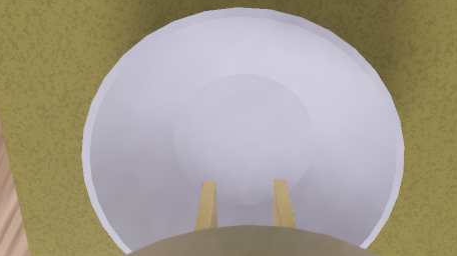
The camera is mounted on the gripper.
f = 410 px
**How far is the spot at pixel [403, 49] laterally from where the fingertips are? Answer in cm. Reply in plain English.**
The off-center distance of the spot at pixel [403, 49] from the gripper centerline is 7.1 centimetres to the right.

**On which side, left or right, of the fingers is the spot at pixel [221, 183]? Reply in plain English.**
For alignment with the spot at pixel [221, 183], the direction of travel is left.

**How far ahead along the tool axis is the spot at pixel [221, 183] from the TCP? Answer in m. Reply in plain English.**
The remaining forward travel before the fingers are even with the spot at pixel [221, 183] is 0.070 metres.

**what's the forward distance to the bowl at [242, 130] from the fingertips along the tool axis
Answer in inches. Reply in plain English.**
For the fingertips to be even with the bowl at [242, 130], the arm must advance 2.7 inches.

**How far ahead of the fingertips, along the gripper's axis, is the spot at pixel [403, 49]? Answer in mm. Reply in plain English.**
In the pointing direction, the distance still to close between the jaws and the spot at pixel [403, 49] is 72 millimetres.

